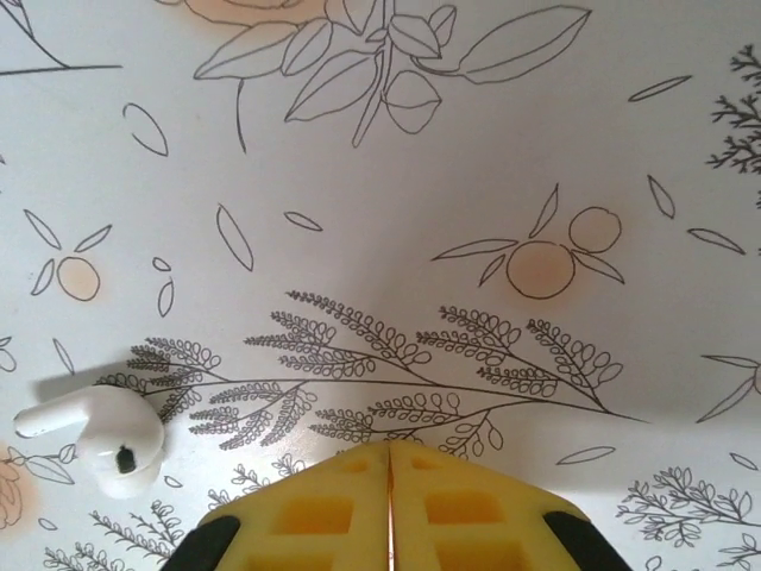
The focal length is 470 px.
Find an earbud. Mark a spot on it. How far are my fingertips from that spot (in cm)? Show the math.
Where the fingertips would meet: at (389, 462), depth ≈ 9.3 cm
Earbud: at (120, 443), depth ≈ 9.4 cm
Forward = object depth − fingertip depth = 9.4 − 9.3 = 0.1 cm
Right of the fingertips ≈ -5.5 cm
Down from the fingertips ≈ -0.3 cm
Total distance = √(forward² + right² + down²) = √(0.1² + (-5.5)² + (-0.3)²) = 5.5 cm
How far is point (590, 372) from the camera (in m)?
0.085
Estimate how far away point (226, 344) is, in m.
0.093
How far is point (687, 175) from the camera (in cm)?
7.5
